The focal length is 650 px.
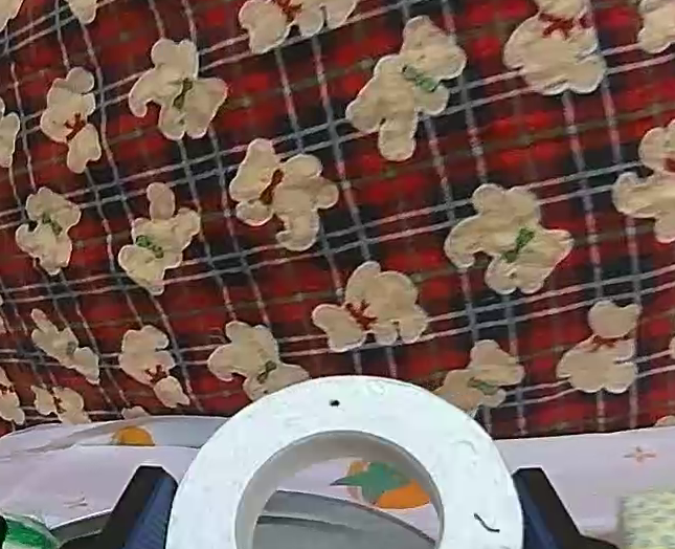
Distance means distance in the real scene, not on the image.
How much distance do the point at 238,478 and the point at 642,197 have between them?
32.7 cm

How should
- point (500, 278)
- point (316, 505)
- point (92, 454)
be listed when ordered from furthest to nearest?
point (92, 454), point (500, 278), point (316, 505)

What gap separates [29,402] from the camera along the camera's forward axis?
23.78 inches

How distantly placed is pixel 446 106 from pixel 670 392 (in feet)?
0.813

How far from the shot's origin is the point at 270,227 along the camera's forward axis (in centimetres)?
42.5

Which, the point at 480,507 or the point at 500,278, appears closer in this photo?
the point at 480,507

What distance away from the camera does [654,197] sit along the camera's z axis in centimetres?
35.4

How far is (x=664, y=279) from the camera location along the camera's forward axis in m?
0.370

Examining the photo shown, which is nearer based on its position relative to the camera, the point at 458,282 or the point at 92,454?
the point at 458,282

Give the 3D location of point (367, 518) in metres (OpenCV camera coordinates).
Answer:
(0.013, 0.105, 0.264)

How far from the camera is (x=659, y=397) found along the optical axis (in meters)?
0.404

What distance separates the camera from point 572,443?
0.411 metres

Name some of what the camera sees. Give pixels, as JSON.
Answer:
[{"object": "white foam ring", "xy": [345, 540]}]

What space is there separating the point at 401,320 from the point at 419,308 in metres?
0.015

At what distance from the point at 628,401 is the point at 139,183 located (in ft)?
1.245

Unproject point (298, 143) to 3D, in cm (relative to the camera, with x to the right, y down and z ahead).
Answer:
(-2.5, -8.4, 40.6)

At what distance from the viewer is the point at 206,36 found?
15.82 inches

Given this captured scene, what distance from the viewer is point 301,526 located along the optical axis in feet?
0.952
